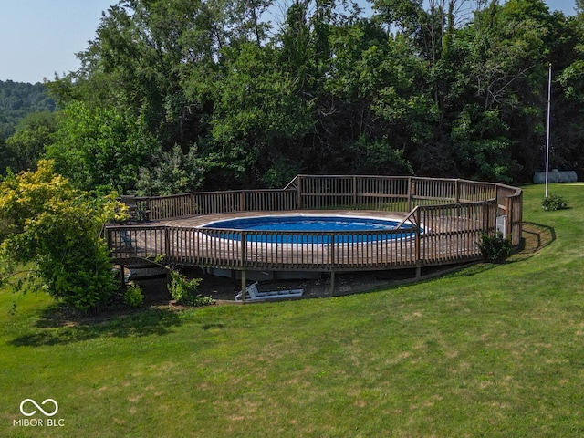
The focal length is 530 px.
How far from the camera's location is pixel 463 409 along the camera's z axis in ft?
20.6

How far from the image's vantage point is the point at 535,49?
89.4ft

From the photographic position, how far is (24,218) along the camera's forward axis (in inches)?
413

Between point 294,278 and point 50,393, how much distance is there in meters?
6.39

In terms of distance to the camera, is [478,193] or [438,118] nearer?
[478,193]

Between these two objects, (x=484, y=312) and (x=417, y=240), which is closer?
(x=484, y=312)

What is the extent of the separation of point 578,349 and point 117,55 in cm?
2251

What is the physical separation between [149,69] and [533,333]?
20164 millimetres

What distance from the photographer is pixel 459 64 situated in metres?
27.9

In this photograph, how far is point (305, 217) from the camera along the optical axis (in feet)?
63.0

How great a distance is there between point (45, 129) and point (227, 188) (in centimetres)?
4645

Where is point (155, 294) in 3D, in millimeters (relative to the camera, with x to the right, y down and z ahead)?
(-3165, 1746, 12398)

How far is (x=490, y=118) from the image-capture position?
86.3 ft

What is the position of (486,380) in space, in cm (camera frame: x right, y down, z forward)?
(252, 209, 690)

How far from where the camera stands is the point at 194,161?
74.2 feet

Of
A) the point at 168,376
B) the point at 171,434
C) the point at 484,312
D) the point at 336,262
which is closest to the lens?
the point at 171,434

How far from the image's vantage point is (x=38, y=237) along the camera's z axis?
10.1 metres

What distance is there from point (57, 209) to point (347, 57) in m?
18.5

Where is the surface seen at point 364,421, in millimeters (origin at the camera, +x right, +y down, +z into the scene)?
(842, 2346, 6203)

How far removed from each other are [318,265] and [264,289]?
1.54m

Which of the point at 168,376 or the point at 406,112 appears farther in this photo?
the point at 406,112

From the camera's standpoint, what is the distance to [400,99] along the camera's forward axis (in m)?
24.6

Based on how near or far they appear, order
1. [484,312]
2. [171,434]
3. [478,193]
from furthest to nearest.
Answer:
[478,193]
[484,312]
[171,434]
